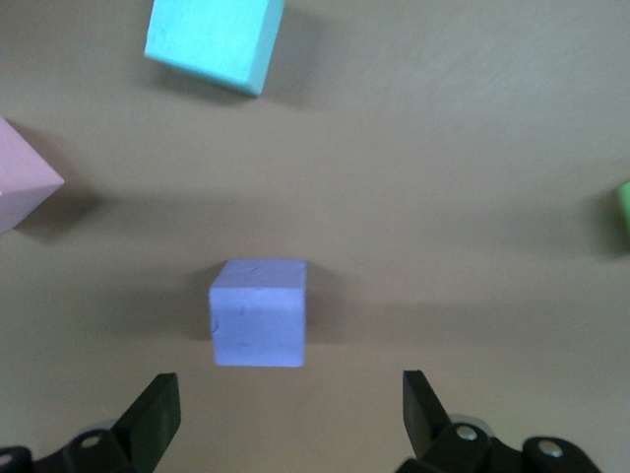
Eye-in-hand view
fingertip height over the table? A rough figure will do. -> 0.14 metres
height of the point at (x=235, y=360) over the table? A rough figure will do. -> 0.07 metres
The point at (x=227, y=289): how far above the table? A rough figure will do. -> 0.07 metres
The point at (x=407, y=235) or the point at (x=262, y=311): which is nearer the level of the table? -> the point at (x=407, y=235)
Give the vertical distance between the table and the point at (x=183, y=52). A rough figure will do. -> 0.07 metres
